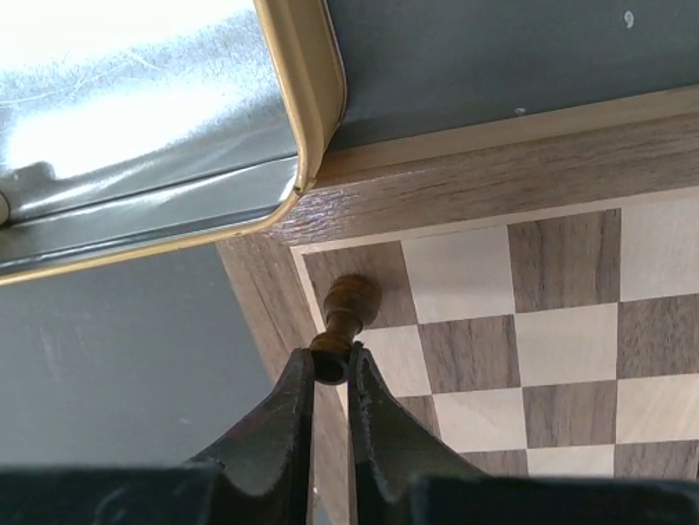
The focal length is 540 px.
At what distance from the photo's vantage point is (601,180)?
0.140m

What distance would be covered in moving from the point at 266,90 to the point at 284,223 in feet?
0.129

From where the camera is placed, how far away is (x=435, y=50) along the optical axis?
154mm

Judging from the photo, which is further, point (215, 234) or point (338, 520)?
point (338, 520)

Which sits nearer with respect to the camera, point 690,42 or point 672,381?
point 690,42

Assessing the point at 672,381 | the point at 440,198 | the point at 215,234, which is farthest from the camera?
the point at 672,381

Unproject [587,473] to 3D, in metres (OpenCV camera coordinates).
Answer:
(0.088, 0.078, 0.196)

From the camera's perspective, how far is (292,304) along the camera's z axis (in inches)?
6.87

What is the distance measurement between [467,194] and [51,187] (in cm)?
14.0

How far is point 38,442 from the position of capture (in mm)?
269

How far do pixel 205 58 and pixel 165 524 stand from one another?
151 mm

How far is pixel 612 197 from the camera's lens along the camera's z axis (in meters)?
0.142

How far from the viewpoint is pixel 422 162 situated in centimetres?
14.7

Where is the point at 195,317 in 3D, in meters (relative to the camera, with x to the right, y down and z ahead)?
(-0.061, 0.022, 0.214)

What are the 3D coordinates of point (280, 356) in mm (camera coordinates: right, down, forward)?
(-24, 33, 187)

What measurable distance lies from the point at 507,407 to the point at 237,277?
0.101 m

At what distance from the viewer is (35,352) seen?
9.28 inches

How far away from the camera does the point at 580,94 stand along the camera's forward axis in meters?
0.154

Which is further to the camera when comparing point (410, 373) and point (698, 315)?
point (410, 373)

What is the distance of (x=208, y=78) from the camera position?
16.2cm

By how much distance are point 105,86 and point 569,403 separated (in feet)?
0.591

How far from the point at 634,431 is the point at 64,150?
0.702 feet

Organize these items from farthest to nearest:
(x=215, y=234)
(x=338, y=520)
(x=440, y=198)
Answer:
(x=338, y=520) > (x=440, y=198) > (x=215, y=234)
